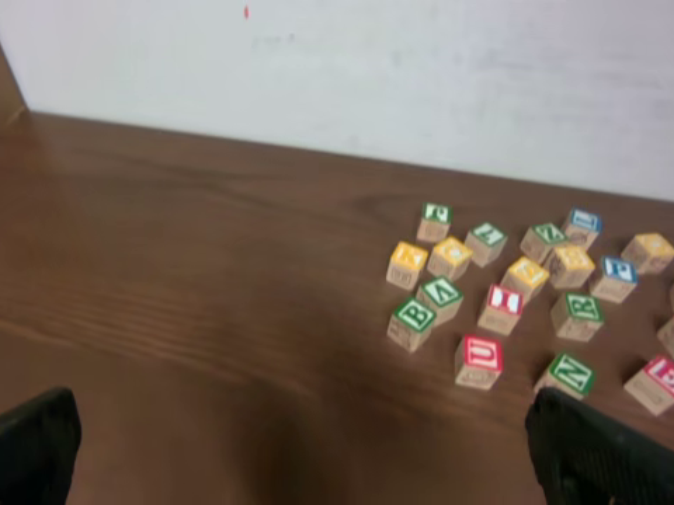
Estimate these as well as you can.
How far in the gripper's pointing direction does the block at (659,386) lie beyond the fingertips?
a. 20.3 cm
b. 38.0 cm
a.
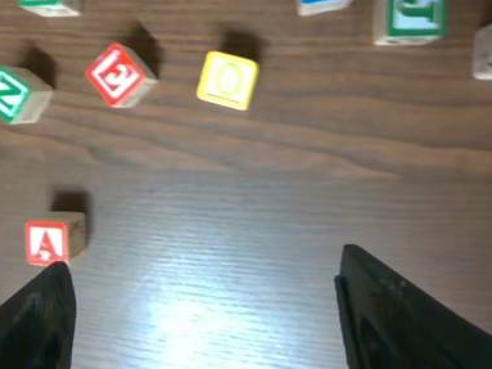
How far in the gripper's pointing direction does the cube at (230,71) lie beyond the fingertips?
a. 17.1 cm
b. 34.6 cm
a.
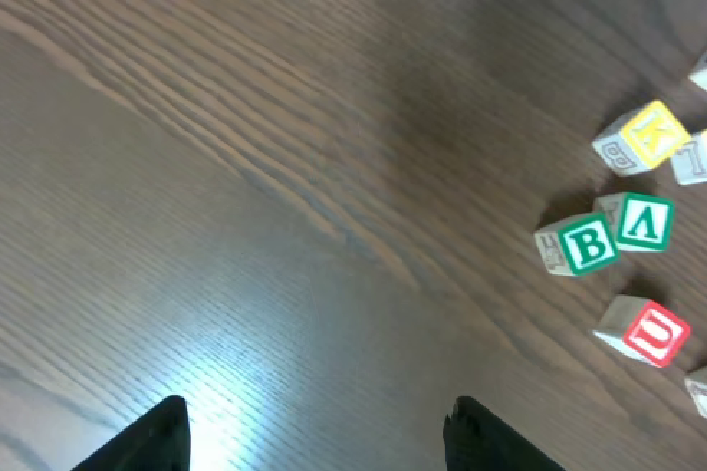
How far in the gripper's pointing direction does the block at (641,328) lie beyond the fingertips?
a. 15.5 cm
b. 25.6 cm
a.
